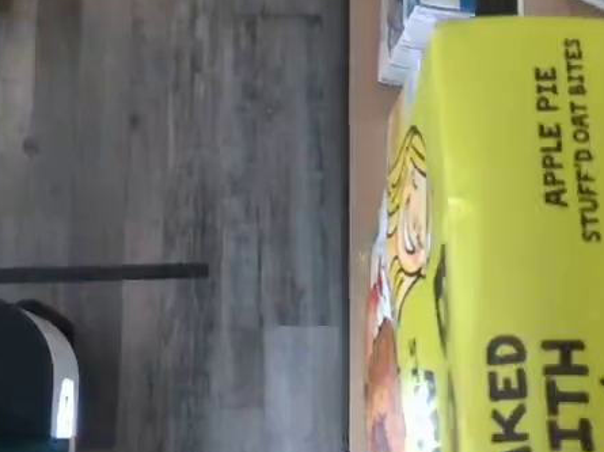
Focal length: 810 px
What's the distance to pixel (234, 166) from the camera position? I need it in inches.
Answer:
42.0 inches
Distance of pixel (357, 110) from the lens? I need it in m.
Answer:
1.021 metres
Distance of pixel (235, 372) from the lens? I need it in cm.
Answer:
100.5 centimetres
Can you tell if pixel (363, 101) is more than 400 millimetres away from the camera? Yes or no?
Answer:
Yes
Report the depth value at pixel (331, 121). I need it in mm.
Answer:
1090 millimetres
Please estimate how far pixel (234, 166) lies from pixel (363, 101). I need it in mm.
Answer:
187 millimetres
